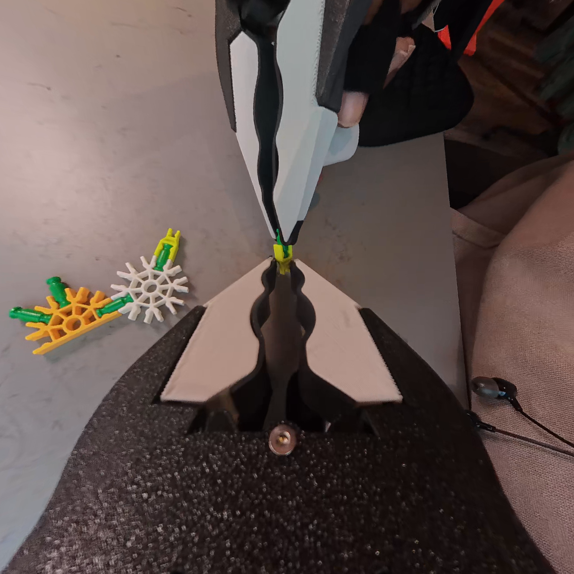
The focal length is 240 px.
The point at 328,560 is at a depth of 38 mm.
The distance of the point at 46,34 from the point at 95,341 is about 217 mm.
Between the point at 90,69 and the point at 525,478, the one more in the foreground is the point at 525,478.
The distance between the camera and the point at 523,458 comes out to 130 mm.
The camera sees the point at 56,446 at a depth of 110 mm.
